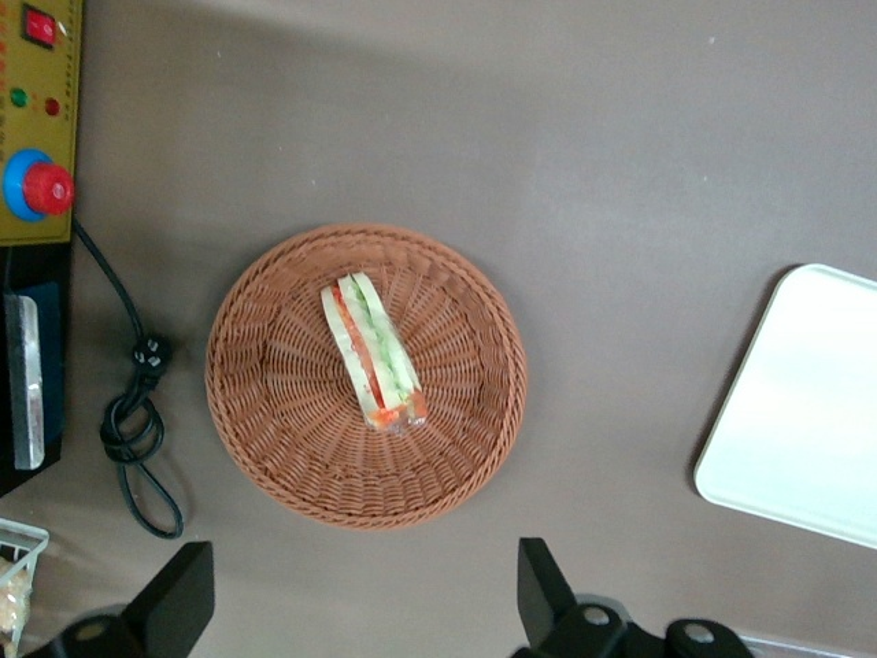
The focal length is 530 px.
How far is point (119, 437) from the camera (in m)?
0.530
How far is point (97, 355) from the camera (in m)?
0.535
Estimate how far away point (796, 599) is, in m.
0.602
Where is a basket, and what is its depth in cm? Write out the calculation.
Location: (288, 417)
Edge pixels: (206, 376), (525, 376)
Size in the image = 525 − 206 = 319 px
True size ≈ 29.3 cm
Distance from the camera = focal length × true size ÷ size in the image = 530 × 29.3 ÷ 319 = 48.7 cm
